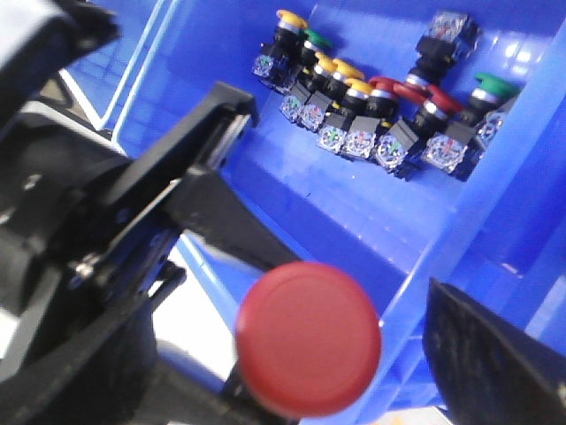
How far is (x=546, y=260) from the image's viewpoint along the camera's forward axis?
181 millimetres

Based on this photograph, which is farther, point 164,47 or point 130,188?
point 164,47

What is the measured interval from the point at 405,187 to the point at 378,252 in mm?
63

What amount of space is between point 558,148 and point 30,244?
0.606ft

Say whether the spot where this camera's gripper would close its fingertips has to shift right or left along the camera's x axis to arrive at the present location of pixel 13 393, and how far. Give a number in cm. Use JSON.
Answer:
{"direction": "left", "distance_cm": 4.6}

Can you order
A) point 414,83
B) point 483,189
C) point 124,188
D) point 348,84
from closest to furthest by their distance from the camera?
point 124,188, point 483,189, point 414,83, point 348,84

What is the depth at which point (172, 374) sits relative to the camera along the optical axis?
0.446 feet

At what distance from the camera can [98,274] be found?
0.454 ft

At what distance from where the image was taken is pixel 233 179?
0.596m

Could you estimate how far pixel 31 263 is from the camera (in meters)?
0.122

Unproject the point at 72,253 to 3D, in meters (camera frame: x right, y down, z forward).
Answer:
(-0.063, 0.016, 0.133)

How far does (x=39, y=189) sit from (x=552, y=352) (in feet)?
0.435

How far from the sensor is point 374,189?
411mm

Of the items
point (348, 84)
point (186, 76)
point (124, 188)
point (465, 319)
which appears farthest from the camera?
point (186, 76)

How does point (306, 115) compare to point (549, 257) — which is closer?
point (549, 257)

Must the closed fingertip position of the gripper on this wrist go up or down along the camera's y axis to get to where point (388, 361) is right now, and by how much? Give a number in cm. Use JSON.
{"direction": "down", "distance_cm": 3.2}

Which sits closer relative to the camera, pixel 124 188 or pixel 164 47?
pixel 124 188

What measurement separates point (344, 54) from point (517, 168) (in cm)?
36.3

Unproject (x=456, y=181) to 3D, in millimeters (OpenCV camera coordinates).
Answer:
(140, -17, 349)

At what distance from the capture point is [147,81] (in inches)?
19.19

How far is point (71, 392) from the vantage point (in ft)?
0.247

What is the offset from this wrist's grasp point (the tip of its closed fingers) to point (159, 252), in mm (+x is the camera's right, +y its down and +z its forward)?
(-48, -13, 46)

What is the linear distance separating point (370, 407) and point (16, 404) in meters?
0.158

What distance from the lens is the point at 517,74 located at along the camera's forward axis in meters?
0.338

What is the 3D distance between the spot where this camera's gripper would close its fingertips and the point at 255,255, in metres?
0.036

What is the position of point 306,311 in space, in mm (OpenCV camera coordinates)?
(6, 25, 102)

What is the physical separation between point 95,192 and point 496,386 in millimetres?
119
